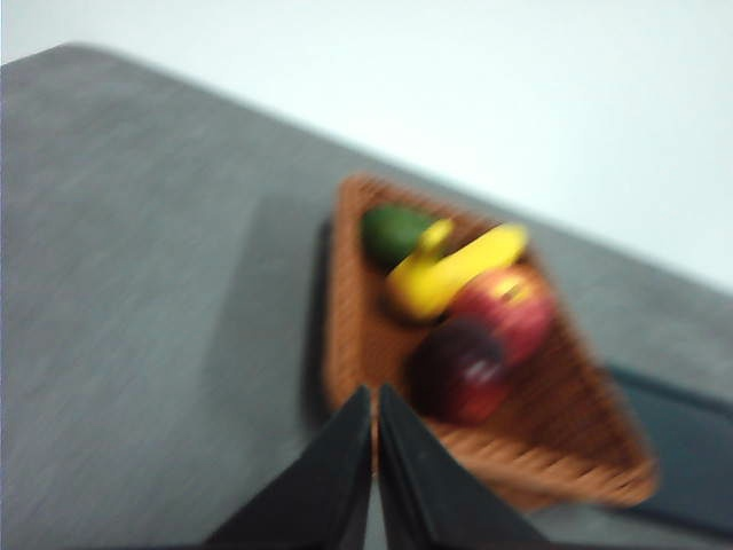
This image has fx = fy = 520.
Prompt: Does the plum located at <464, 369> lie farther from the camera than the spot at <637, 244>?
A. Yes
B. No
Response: B

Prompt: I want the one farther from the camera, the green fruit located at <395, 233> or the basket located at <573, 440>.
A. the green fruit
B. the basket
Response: A

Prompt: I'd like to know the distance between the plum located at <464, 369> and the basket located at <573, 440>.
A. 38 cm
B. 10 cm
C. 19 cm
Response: B

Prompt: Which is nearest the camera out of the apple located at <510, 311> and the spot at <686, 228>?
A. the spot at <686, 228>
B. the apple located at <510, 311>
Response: B

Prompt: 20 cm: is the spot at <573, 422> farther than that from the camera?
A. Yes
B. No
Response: A

